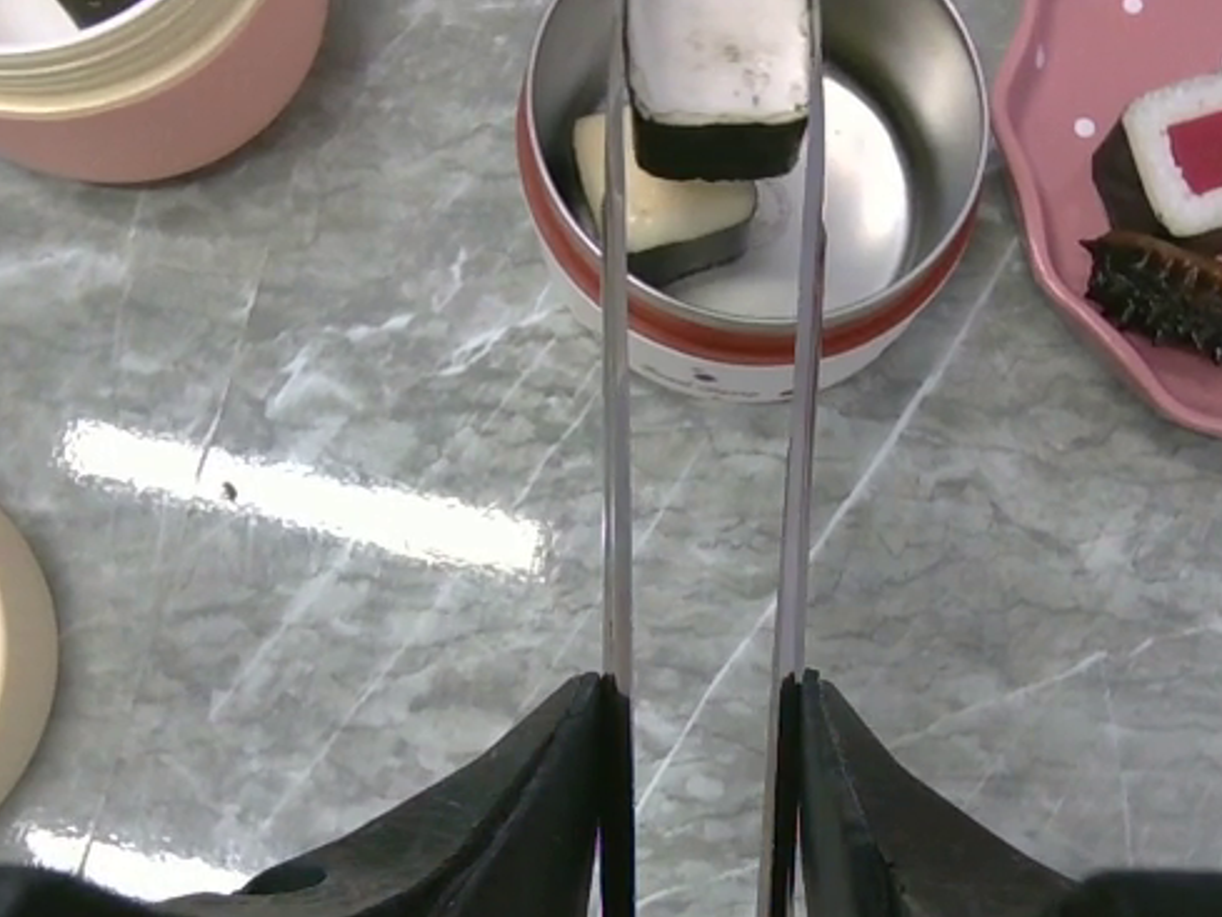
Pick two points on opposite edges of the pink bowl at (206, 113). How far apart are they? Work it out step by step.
Physical size ≈ 8.3 cm
Edge pixels: (12, 160), (319, 47)
Size in pixels = √((319 − 12)² + (160 − 47)²) = 327 px
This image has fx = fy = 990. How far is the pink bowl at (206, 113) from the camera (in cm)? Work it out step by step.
Depth = focal length × physical size / size in pixels = 990 × 8.3 / 327 = 25.1 cm
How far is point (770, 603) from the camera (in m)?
0.272
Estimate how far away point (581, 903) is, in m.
0.127
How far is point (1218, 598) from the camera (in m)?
0.283
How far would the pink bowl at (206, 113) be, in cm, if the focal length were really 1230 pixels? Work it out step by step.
Depth = focal length × physical size / size in pixels = 1230 × 8.3 / 327 = 31.2 cm
